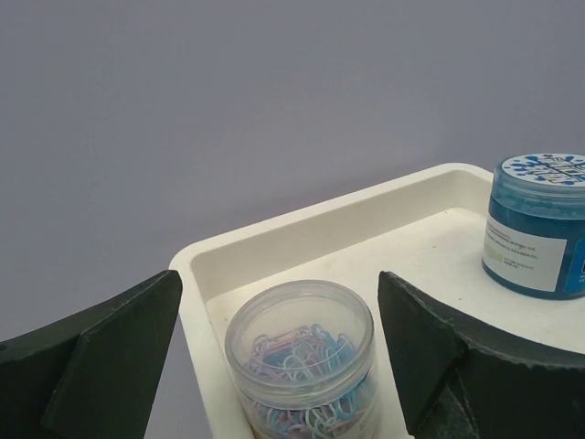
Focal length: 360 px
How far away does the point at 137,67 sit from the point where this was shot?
20.7 centimeters.
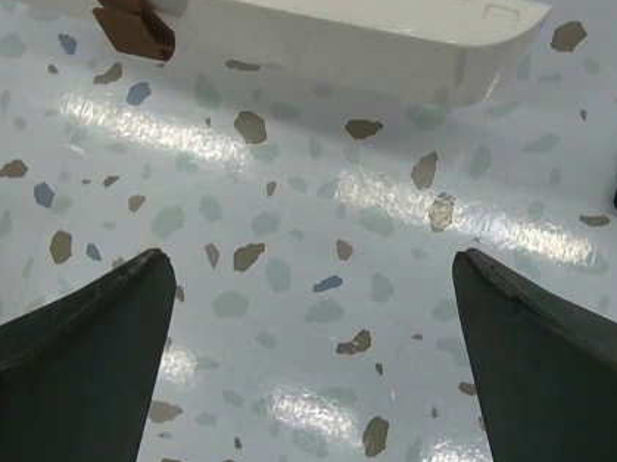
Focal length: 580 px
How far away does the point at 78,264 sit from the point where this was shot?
33.4 centimeters.
